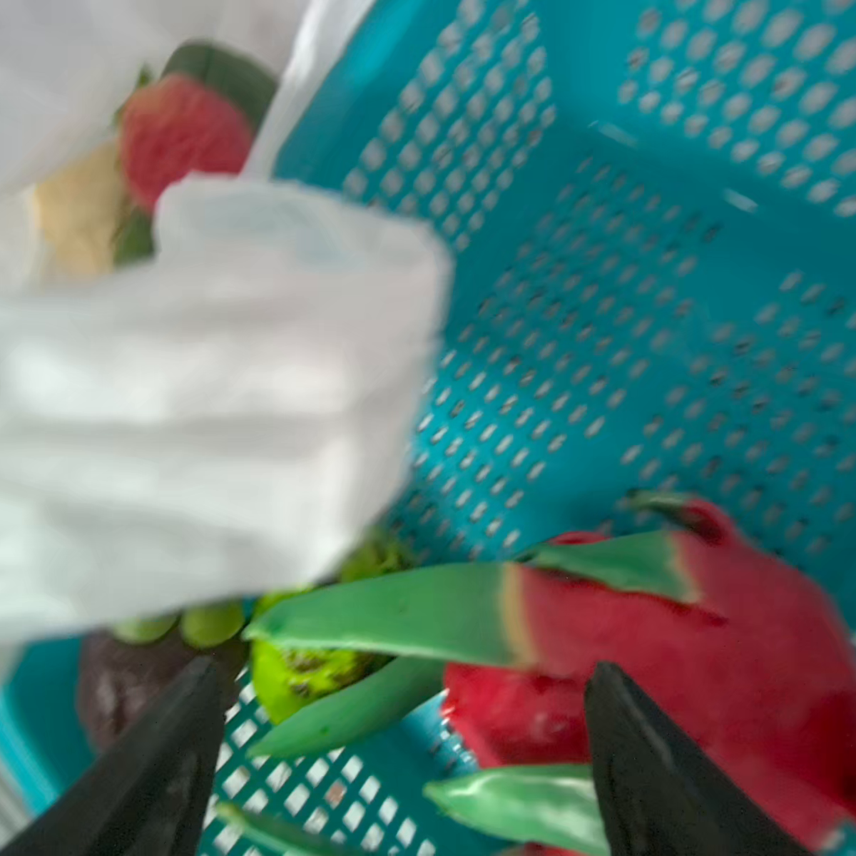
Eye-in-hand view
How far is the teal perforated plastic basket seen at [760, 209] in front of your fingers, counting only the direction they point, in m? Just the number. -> 0.15
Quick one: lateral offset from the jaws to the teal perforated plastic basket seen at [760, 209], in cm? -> right by 15
